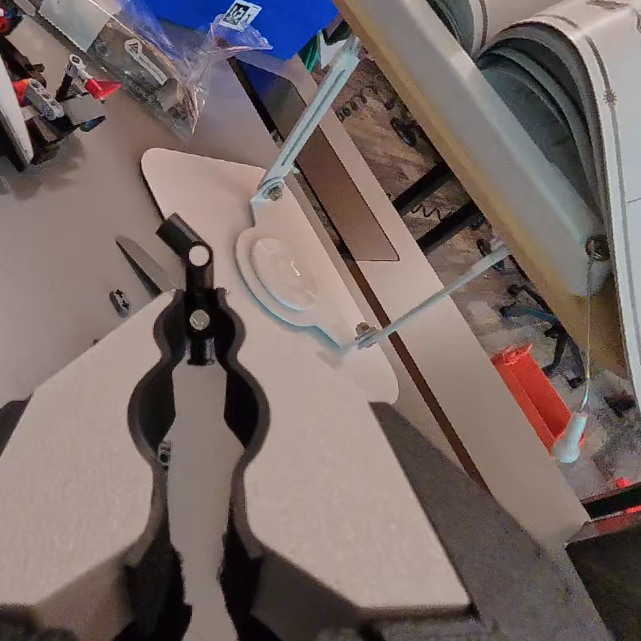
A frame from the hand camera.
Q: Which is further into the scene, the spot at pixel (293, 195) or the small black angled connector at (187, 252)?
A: The farther one is the spot at pixel (293, 195).
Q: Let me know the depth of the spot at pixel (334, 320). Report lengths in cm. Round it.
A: It's 43 centimetres away.
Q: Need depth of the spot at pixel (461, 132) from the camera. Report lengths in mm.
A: 287 millimetres or so.
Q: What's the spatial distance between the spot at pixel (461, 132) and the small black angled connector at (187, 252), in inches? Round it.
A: 8 inches or so.
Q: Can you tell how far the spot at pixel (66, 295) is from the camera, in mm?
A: About 262 millimetres.
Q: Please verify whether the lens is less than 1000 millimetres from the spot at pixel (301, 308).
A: yes
